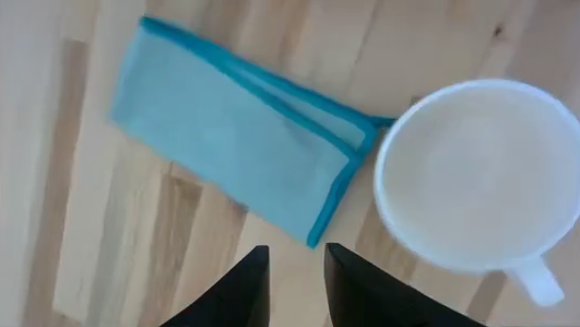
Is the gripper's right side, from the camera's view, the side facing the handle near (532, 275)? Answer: Yes
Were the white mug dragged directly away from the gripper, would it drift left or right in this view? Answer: Right
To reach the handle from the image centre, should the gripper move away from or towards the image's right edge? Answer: Towards
